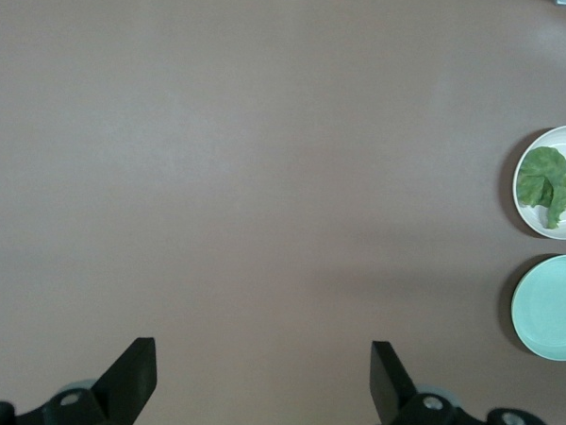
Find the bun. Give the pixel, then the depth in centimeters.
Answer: no bun in view
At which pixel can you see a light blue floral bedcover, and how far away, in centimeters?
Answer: not found
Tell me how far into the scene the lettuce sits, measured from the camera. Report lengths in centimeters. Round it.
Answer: ~63 centimetres
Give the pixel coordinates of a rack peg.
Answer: not found
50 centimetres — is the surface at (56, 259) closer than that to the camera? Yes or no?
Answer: no
